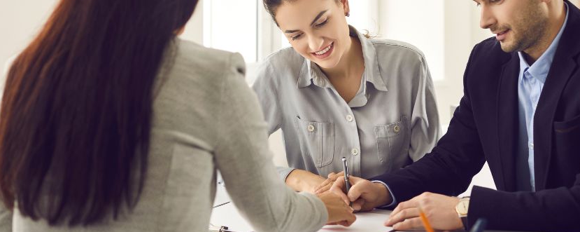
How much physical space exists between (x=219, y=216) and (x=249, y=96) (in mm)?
677

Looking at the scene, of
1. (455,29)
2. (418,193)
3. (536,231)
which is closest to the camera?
(536,231)

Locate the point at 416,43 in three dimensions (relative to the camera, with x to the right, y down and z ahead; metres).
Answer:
(0.85, -0.49, 4.49)

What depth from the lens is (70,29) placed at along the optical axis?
0.86 m

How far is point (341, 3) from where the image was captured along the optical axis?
1970 mm

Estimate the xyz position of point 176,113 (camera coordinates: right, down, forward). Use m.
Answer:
(-0.14, 0.00, 0.86)

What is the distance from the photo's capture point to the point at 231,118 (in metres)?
0.88

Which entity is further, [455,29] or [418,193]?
[455,29]

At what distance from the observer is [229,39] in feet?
11.0

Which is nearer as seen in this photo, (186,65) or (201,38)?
(186,65)

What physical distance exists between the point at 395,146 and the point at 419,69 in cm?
23

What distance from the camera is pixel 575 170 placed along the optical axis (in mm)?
1400

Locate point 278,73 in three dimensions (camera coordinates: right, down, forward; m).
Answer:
(-0.04, -0.13, 1.99)

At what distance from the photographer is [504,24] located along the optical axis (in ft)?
4.90

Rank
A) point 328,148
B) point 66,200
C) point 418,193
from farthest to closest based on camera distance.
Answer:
point 328,148
point 418,193
point 66,200

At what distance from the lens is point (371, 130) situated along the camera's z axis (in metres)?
1.92

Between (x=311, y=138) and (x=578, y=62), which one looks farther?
(x=311, y=138)

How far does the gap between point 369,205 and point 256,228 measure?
57 centimetres

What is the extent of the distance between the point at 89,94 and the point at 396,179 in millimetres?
944

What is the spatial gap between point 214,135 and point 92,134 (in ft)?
0.50

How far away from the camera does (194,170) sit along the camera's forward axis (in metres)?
0.88

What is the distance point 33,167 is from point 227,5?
254 cm

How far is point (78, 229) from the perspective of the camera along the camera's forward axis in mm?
880
